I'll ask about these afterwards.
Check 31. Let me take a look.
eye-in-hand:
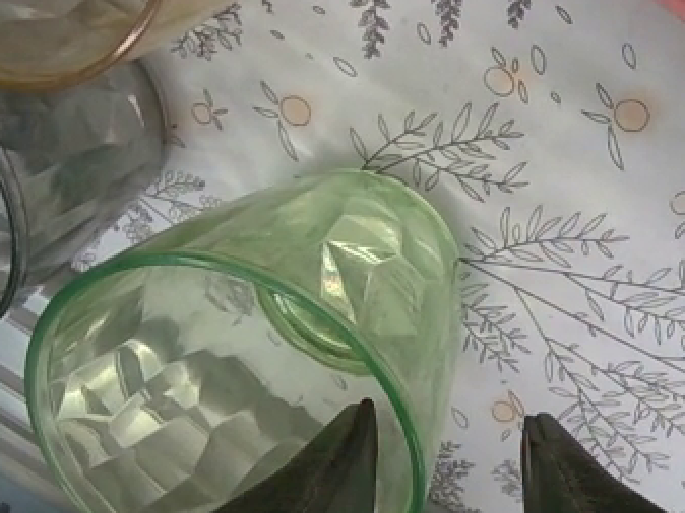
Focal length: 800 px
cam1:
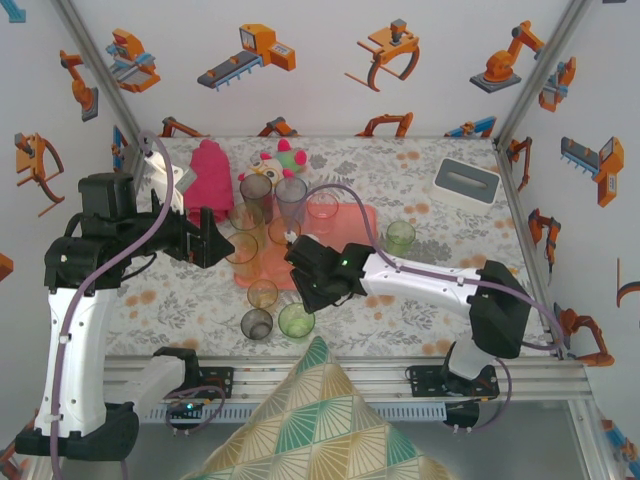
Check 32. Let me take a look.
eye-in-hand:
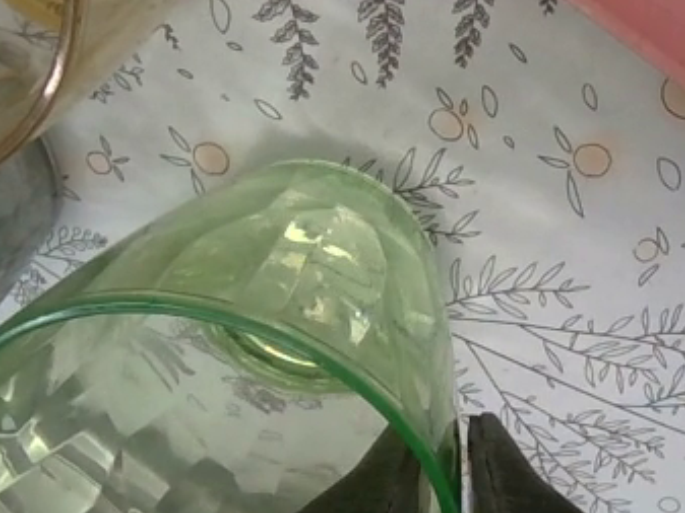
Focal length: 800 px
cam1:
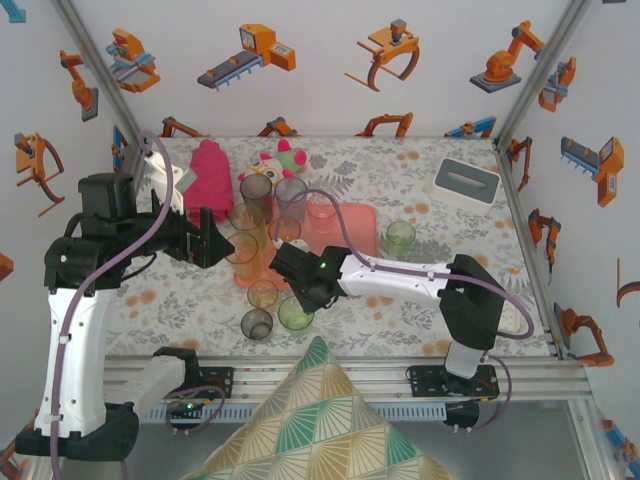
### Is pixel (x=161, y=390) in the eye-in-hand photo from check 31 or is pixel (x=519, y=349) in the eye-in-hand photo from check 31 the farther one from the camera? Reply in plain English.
I'd go with pixel (x=519, y=349) in the eye-in-hand photo from check 31.

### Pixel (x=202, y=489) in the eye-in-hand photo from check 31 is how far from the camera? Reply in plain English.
Roughly 7.5 inches.

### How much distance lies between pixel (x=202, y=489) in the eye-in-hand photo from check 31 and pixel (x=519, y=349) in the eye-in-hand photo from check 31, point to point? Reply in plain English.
Roughly 3.8 inches in a straight line.

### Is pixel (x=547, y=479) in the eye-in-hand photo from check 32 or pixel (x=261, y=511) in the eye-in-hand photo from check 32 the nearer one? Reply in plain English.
Closer: pixel (x=547, y=479) in the eye-in-hand photo from check 32

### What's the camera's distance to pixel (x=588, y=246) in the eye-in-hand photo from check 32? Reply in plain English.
Somewhere near 7.4 inches.

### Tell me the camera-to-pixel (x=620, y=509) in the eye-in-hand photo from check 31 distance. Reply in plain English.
Pixel (x=620, y=509) in the eye-in-hand photo from check 31 sits about 3.5 inches away.

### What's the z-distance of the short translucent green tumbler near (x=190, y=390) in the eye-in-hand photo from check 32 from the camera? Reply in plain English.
7.9 inches from the camera.

